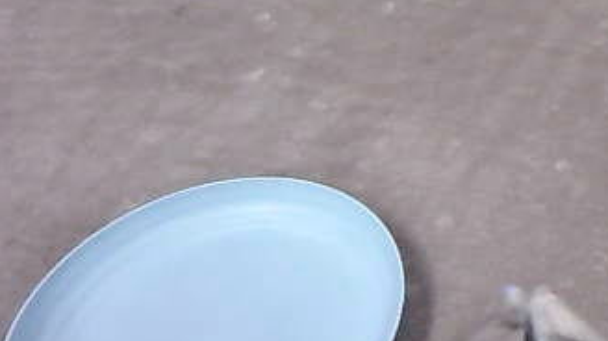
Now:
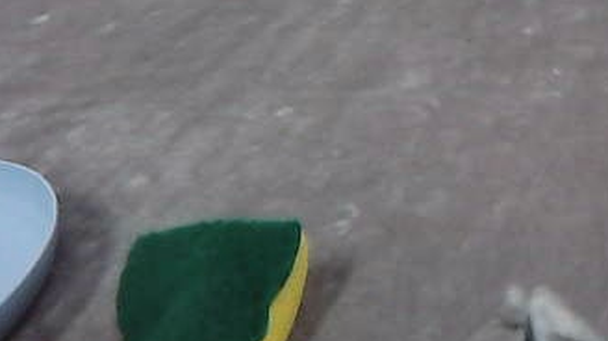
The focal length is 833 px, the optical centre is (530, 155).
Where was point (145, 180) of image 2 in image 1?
[450, 222]
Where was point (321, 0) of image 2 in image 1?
[583, 19]
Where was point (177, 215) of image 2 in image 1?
[483, 273]
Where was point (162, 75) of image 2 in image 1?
[446, 87]
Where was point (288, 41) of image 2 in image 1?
[556, 70]
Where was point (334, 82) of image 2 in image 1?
[605, 138]
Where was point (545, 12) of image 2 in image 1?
out of view
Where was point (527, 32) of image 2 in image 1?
out of view
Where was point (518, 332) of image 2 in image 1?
on the gripper
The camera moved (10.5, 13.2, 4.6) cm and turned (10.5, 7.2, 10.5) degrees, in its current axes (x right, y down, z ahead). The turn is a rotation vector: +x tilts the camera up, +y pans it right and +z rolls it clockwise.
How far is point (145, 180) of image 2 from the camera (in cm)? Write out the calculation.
In image 1: (450, 222)
Lens distortion: small
With the camera's turn undone = (450, 222) rotated by (-10.5, -7.2, -10.5) degrees = (367, 406)
Disparity in y = 406 − 180 = 226 px
Pixels from centre = 406 − 155 = 251 px
Depth = (focal length × move down − pixels from centre × move ahead) ÷ disparity = (833 × 13.2 − 251 × 4.6) ÷ 226 = (10995.6 − 1154.6) ÷ 226 = 9841 ÷ 226 = 43.5 cm
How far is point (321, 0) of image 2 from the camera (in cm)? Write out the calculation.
In image 1: (583, 19)
Lens distortion: small
With the camera's turn undone = (583, 19) rotated by (-10.5, -7.2, -10.5) degrees = (467, 174)
Disparity in y = 174 − 0 = 174 px
Pixels from centre = 174 − 155 = 19 px
Depth = (focal length × move down − pixels from centre × move ahead) ÷ disparity = (833 × 13.2 − 19 × 4.6) ÷ 174 = (10995.6 − 87.4) ÷ 174 = 10908.2 ÷ 174 = 62.7 cm
